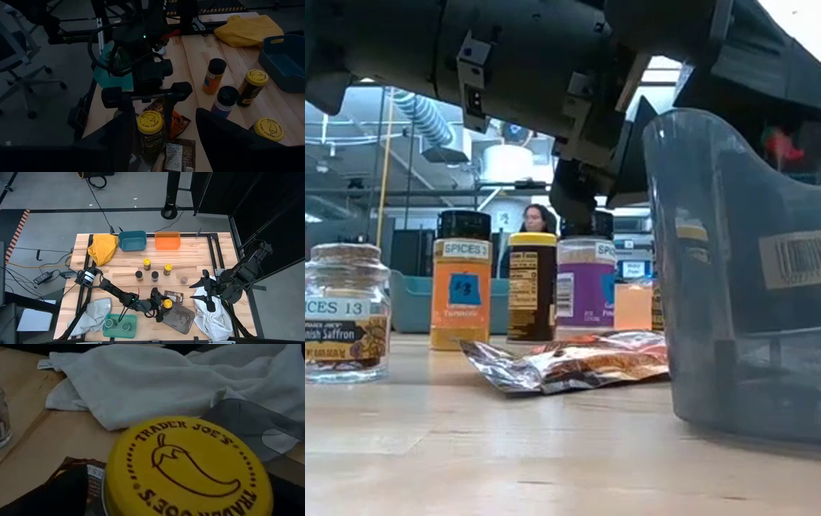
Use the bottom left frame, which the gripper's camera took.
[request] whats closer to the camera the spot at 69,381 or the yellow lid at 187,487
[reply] yellow lid at 187,487
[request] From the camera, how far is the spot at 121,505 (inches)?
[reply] 3
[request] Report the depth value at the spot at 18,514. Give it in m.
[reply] 0.06
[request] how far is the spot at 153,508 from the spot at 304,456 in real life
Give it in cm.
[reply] 31
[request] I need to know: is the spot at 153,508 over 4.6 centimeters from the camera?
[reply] yes
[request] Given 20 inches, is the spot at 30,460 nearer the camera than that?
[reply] yes
